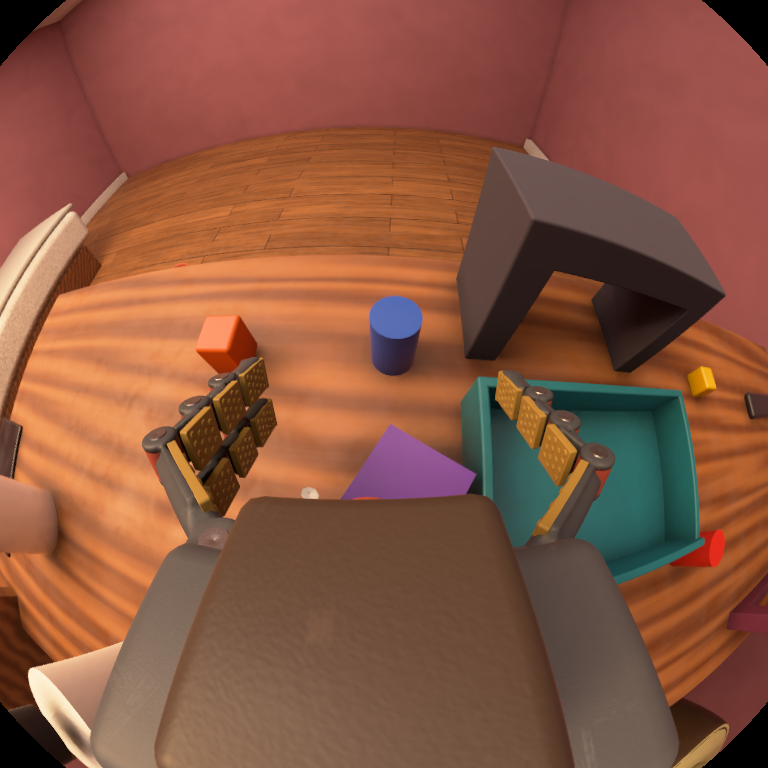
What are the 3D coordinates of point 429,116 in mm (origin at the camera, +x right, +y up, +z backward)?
(455, 2672, -2138)

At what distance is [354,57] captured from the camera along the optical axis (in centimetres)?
154.9

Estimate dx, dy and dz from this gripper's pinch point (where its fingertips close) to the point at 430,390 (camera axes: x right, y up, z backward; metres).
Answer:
(0.040, -0.003, -0.083)

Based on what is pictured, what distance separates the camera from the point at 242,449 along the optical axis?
13.1cm

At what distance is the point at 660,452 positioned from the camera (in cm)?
21.3

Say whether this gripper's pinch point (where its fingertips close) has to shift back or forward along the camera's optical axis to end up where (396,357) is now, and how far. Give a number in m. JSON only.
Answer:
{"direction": "forward", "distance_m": 0.058}

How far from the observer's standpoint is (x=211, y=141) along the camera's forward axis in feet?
7.287

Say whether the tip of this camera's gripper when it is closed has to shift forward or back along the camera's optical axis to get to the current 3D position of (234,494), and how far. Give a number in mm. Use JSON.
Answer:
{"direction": "back", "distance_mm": 51}

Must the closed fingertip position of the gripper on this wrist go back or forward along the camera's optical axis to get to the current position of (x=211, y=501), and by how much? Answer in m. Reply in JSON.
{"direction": "back", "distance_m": 0.106}

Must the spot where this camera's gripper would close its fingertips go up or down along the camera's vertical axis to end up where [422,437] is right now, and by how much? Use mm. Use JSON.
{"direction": "down", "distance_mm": 40}

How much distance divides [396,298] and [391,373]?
0.066 m

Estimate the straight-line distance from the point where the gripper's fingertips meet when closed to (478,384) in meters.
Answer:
0.070

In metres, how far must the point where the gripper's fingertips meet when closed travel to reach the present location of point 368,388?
0.084

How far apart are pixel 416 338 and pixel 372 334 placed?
0.032 m

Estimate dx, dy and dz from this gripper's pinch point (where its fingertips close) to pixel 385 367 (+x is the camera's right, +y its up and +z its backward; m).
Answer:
(0.002, 0.016, -0.076)

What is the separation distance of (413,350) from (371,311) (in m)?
0.045

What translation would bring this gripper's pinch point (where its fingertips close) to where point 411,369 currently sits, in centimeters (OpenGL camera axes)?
(2.4, 1.5, -9.1)

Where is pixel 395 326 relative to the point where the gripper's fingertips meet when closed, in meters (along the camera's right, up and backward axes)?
(0.009, 0.042, -0.037)

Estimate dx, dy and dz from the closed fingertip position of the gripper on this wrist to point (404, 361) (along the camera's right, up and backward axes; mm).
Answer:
(17, 20, -68)

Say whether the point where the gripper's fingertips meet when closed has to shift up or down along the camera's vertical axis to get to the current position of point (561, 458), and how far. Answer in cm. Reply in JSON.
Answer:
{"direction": "down", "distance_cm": 2.6}
